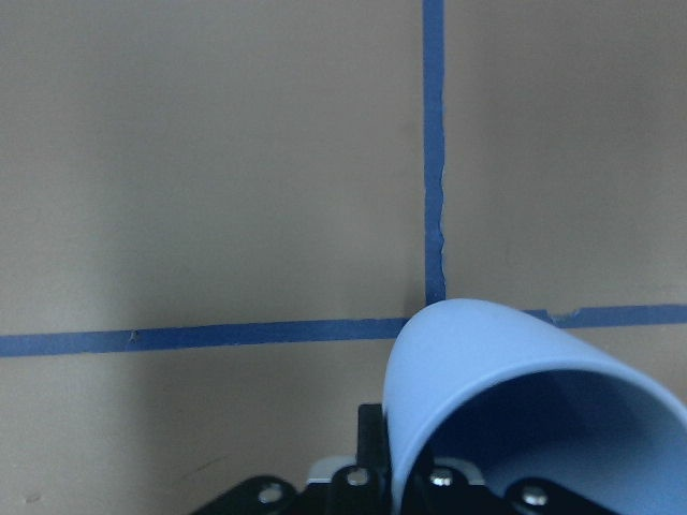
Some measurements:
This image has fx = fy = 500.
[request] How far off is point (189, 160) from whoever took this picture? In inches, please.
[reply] 8.8 in.
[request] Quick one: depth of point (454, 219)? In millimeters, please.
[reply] 234 mm.
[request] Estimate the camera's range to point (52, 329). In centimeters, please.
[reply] 22.6 cm.
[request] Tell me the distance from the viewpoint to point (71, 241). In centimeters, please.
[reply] 22.3 cm.
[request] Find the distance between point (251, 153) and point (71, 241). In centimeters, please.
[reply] 9.0 cm.
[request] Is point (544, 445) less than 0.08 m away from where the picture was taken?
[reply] No.
